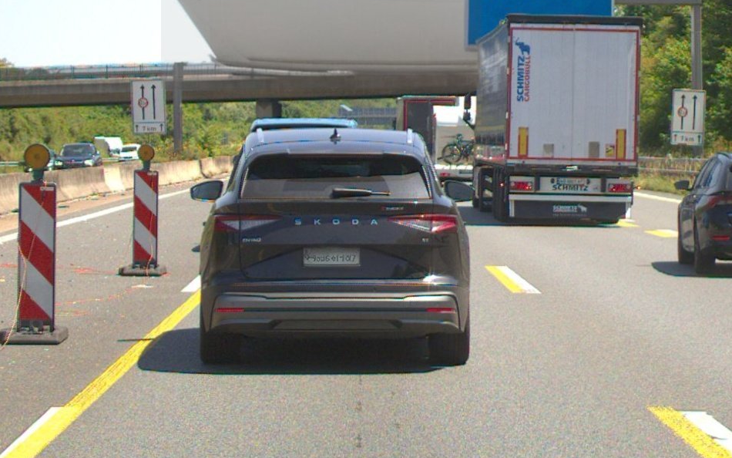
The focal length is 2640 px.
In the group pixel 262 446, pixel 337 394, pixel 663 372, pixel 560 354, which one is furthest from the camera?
pixel 560 354

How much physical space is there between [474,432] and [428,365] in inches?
167

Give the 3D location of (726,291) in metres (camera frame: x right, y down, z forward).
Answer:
(3.77, 0.64, 27.58)

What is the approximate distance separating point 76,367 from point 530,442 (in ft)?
16.9

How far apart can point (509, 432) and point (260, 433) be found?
4.30 feet

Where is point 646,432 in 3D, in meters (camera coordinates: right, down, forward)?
(1.48, 1.07, 13.94)

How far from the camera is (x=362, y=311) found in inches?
653

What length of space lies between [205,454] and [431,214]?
4.13 metres

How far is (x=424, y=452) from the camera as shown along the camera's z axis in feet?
42.7

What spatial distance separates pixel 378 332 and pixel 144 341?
3658 millimetres

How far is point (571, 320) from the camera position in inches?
892

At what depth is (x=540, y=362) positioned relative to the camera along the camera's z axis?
18260 mm

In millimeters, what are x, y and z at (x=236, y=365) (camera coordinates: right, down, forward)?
(-850, 892, 17400)

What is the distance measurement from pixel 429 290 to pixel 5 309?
786 cm

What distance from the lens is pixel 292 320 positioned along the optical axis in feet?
54.5

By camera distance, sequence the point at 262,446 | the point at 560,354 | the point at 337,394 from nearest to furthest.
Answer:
the point at 262,446
the point at 337,394
the point at 560,354

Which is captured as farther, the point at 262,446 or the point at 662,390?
the point at 662,390

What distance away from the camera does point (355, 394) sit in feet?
52.5

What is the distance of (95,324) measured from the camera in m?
21.6

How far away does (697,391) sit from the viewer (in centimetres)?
1634

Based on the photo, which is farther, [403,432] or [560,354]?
[560,354]

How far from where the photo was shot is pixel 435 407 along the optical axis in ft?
49.7

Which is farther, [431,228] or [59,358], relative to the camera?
[59,358]
